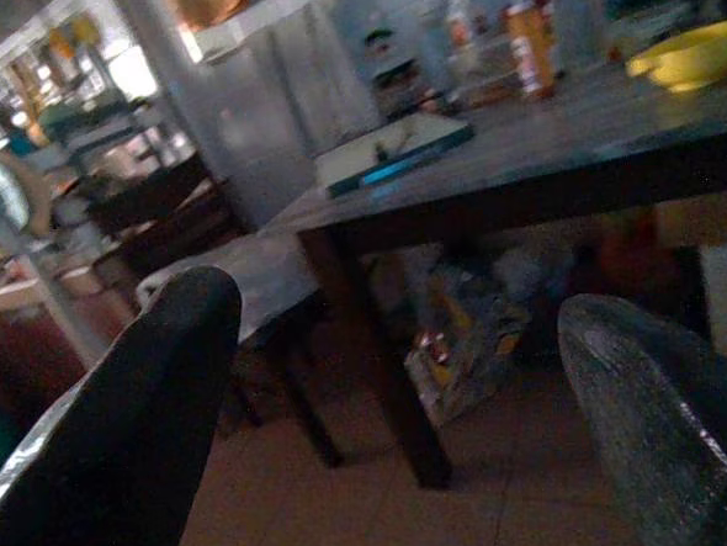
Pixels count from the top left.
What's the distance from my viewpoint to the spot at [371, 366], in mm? 922
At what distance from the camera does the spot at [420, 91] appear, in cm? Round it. 113
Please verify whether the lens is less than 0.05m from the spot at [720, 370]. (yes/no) no
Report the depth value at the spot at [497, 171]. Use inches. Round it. 24
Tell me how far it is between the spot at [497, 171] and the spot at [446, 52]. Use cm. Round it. 64
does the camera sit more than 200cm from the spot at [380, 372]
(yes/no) no
